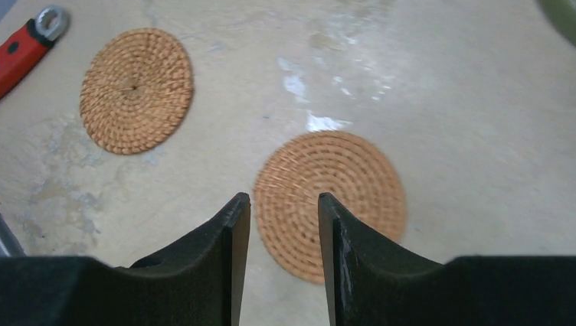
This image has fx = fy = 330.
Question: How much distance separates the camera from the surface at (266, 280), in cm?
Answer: I'd say 22.4 cm.

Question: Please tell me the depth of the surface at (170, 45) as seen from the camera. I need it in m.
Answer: It's roughly 0.267 m from the lens.

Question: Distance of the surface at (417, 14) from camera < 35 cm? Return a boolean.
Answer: True

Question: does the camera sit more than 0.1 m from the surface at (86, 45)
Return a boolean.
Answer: True

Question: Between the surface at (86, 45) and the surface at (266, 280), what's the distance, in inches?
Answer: About 10.3 in, straight-line.

